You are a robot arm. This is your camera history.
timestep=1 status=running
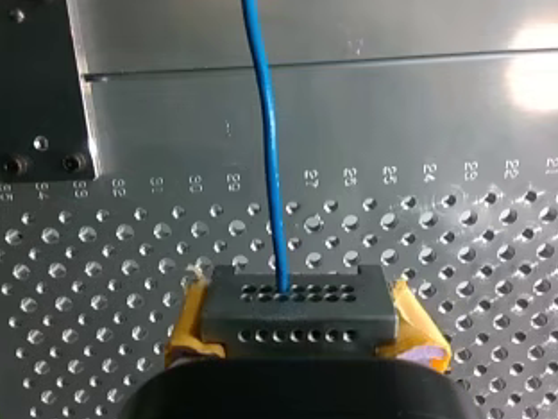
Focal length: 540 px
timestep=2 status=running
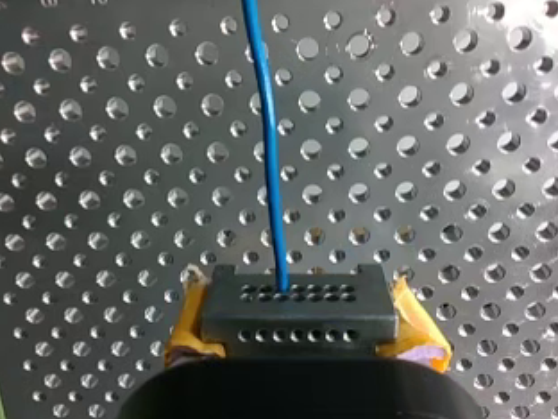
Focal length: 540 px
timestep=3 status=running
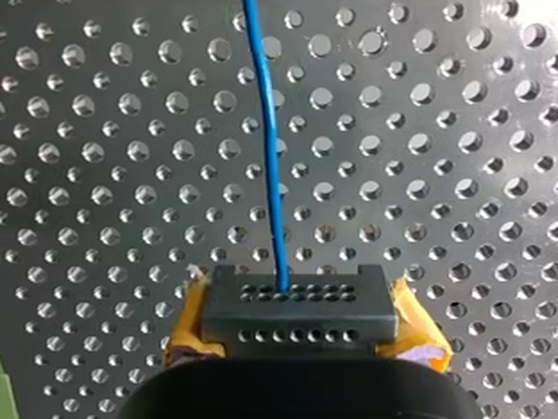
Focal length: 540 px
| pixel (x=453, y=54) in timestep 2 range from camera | 209 mm |
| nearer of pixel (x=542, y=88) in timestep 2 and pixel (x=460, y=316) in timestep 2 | Pixel (x=542, y=88) in timestep 2 |
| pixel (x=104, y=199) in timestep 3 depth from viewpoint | 248 mm |
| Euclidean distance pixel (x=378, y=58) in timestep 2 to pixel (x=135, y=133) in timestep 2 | 105 mm |
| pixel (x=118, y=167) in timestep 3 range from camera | 240 mm |
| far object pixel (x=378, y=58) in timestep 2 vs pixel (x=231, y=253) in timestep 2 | Pixel (x=231, y=253) in timestep 2 |
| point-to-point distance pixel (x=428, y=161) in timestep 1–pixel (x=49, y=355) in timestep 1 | 237 mm |
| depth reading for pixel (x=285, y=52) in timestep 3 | 215 mm |
